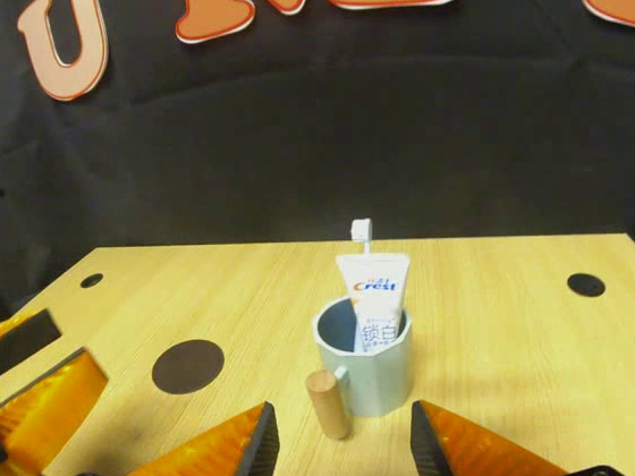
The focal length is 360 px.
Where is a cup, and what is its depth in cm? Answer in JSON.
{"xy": [372, 372], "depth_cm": 24.4}
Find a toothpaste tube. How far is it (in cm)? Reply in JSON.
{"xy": [377, 321], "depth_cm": 24.6}
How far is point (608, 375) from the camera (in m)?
0.25
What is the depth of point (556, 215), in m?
0.44
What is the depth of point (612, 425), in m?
0.20
